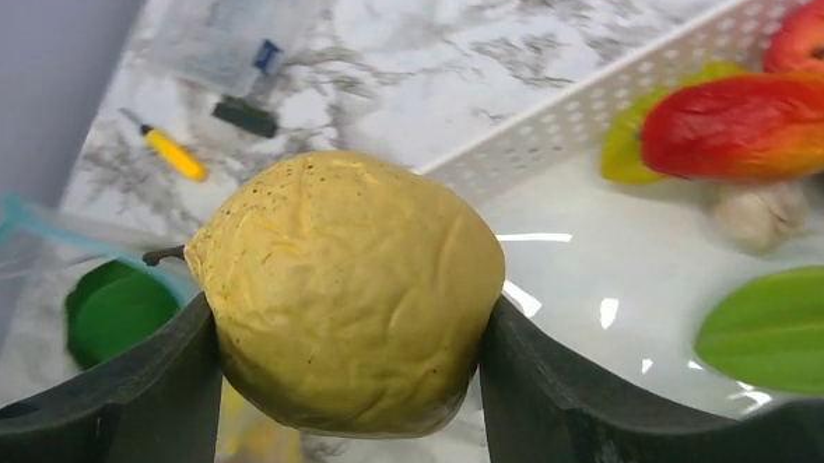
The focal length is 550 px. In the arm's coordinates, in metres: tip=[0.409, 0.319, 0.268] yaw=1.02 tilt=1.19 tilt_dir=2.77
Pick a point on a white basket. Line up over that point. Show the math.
White basket: at (619, 270)
Going straight down, the gripper lands at: (358, 304)
Gap right in the image ≈ 0.066 m
Gap up in the image ≈ 0.050 m
Image right, in the arm's axes = (cos(yaw), sin(yaw)) = (cos(1.02), sin(1.02)) = (0.523, 0.852)
Image up, in the arm's axes = (-sin(yaw), cos(yaw)) = (-0.852, 0.523)
Move = gap right × image right + gap up × image up = 0.066 × (0.523, 0.852) + 0.050 × (-0.852, 0.523) = (-0.008, 0.082) m
Goal = tip + move = (0.409, 0.319) + (-0.008, 0.082) = (0.401, 0.401) m
Length of the move = √((-0.008)² + 0.082²) = 0.082 m
Already lined up (within 0.02 m)? 0.082 ≥ 0.02, so no
